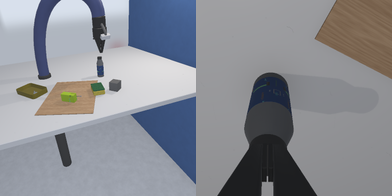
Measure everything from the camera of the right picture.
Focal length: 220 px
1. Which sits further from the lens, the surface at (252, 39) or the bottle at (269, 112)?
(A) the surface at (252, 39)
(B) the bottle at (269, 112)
A
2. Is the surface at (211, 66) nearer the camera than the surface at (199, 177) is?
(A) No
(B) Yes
B
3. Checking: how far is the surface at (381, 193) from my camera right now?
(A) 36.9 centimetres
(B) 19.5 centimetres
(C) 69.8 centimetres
A
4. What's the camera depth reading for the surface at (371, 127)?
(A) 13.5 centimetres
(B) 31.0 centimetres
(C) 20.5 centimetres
B
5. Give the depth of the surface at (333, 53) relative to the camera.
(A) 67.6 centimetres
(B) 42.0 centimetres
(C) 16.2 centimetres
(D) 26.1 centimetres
D
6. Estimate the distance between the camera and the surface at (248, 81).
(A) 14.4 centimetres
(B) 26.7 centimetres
B
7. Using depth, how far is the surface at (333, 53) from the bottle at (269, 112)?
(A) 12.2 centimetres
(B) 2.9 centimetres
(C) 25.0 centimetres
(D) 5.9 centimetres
A
